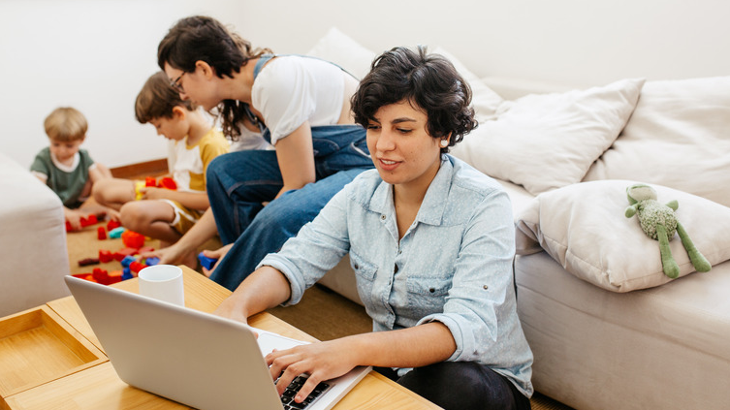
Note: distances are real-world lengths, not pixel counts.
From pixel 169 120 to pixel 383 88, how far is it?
4.91ft

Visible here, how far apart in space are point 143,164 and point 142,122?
4.33 ft

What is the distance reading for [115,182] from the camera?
292 centimetres

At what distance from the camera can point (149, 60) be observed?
3746mm

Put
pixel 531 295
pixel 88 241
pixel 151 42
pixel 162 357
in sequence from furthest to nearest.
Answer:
pixel 151 42
pixel 88 241
pixel 531 295
pixel 162 357

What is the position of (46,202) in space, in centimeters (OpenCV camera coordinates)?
(-93, -1, 190)

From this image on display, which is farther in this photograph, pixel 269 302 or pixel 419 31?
pixel 419 31

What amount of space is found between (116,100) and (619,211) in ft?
9.87

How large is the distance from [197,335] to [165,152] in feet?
10.8

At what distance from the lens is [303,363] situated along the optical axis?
98 cm

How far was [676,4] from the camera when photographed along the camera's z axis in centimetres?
216

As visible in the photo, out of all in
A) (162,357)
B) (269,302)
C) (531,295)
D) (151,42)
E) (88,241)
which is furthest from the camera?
(151,42)

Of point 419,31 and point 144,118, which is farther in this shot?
point 419,31

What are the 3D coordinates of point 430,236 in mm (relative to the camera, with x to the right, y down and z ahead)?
(129, 61, 1268)

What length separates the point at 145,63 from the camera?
12.3 ft

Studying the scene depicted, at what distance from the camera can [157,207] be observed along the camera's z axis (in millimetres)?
2410

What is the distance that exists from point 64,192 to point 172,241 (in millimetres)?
875

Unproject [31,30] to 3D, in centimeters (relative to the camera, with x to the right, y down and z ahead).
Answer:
(-168, -88, 327)

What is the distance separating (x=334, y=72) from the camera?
79.1 inches

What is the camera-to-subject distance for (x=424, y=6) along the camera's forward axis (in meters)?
2.99

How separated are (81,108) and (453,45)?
2.03 metres

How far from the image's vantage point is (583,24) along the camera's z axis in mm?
2396

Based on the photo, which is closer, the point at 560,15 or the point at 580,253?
the point at 580,253
